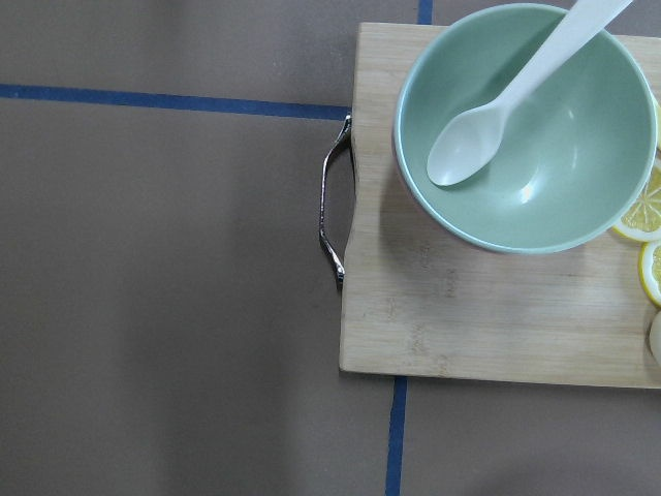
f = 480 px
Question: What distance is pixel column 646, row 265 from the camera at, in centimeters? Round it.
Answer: 32cm.

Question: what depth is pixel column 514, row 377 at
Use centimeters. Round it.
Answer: 32cm.

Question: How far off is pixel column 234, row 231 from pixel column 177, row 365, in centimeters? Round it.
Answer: 10cm.

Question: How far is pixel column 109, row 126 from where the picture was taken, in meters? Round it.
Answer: 0.34m.

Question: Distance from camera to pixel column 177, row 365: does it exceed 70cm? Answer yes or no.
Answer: No.

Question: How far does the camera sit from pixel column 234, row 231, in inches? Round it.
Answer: 13in.

